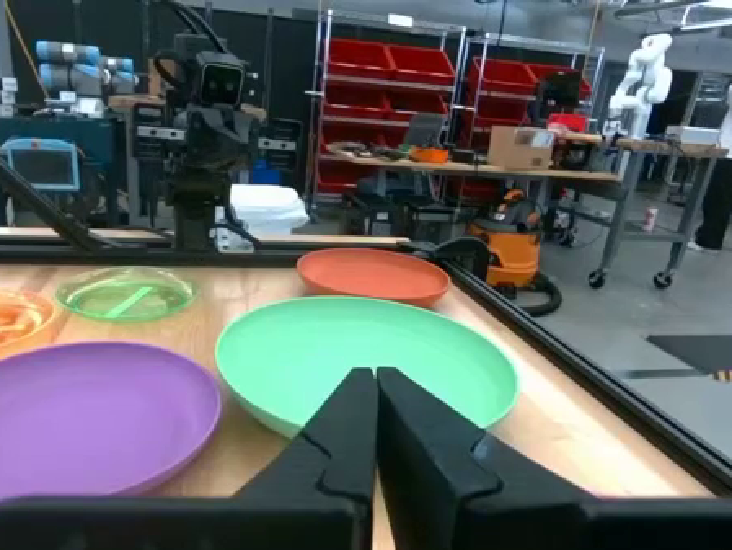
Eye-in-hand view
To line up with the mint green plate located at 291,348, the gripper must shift left.
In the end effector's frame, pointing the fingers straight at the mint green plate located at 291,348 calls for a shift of 37 mm left and 160 mm down.
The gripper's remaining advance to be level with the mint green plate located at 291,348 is 347 mm.
